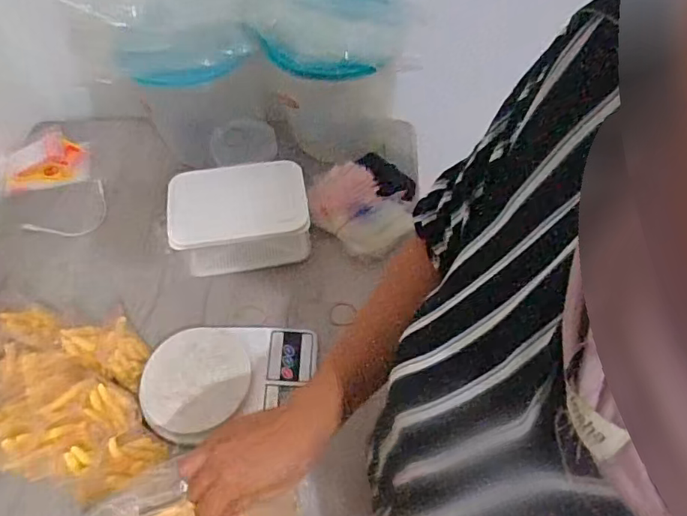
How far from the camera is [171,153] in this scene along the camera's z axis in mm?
826

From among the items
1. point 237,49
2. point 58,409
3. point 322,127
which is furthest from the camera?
point 322,127

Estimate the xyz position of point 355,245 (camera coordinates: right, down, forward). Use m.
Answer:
(0.017, -0.018, 0.791)

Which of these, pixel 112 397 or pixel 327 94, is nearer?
pixel 112 397

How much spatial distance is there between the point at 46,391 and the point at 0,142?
43.8 cm

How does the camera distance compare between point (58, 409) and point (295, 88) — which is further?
point (295, 88)

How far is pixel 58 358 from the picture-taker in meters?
0.648

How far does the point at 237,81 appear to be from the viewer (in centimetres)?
77.4

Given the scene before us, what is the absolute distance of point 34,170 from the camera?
0.879 metres

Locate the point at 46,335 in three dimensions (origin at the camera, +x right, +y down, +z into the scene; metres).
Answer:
(-0.375, 0.098, 0.685)

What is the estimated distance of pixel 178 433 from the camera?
642mm

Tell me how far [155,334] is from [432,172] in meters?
0.468

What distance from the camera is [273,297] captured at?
0.776 meters

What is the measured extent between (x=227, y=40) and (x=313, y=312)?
1.330 feet

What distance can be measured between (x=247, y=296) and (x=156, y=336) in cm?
13.5

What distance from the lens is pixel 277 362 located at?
70.7 cm

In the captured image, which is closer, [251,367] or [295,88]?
[251,367]

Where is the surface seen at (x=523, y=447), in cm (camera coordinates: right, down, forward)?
(16.4, 17.3, 49.3)

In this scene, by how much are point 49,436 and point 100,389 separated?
6.7cm

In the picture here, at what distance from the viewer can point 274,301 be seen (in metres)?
0.775

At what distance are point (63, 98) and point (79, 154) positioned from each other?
0.093m

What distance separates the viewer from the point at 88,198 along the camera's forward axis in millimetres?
875

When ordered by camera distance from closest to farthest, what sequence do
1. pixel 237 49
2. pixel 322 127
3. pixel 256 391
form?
pixel 256 391, pixel 237 49, pixel 322 127
